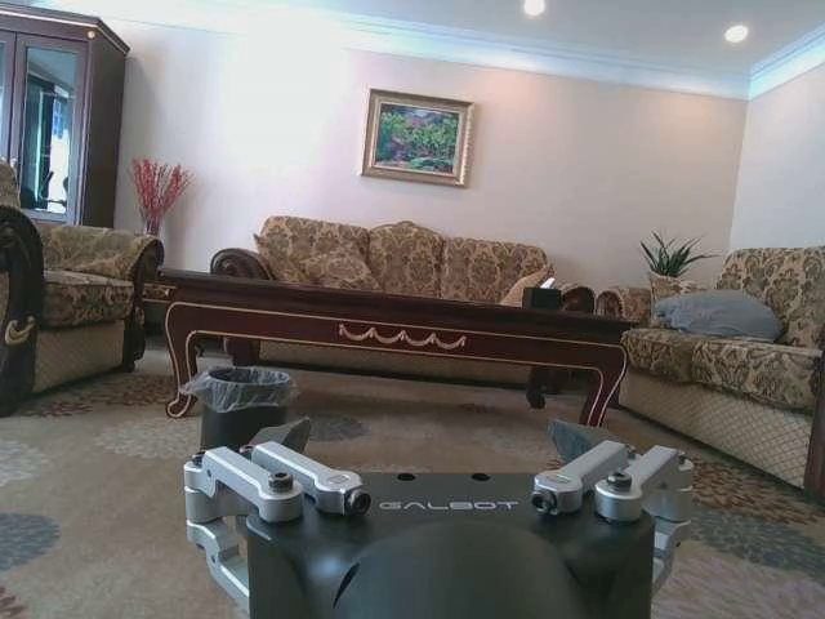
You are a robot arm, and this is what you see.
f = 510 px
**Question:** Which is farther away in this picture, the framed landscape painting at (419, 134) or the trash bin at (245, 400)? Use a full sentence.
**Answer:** As for the framed landscape painting at (419, 134) and the trash bin at (245, 400), the farther away is the framed landscape painting.

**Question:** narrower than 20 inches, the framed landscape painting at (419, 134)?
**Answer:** nope

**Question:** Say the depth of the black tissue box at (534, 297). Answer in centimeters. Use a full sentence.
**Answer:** The camera sees the black tissue box at (534, 297) at a depth of 196.3 centimeters.

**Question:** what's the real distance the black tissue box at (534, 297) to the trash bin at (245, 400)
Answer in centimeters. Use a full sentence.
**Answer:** The distance from the black tissue box at (534, 297) to the trash bin at (245, 400) is 118.5 centimeters.

